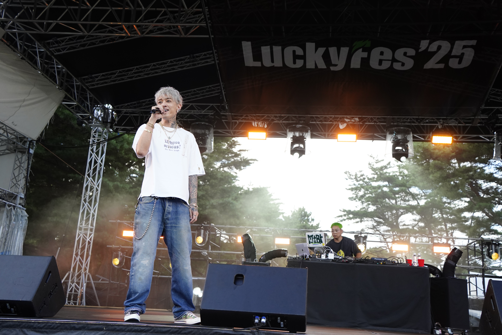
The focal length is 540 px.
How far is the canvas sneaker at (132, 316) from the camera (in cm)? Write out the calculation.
Edge pixels: (124, 317), (140, 317)
Physical span parallel to the image plane ≈ 11.3 cm
Span in pixels = 140 - 124 = 16 px
Depth = focal length × physical span / span in pixels = 540 × 11.3 / 16 = 381.4 cm
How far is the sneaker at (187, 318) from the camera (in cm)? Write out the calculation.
Edge pixels: (174, 319), (200, 321)
Physical span parallel to the image plane ≈ 18.8 cm
Span in pixels = √((200 - 174)² + (321 - 319)²) = 26 px
Depth = focal length × physical span / span in pixels = 540 × 18.8 / 26 = 390.5 cm
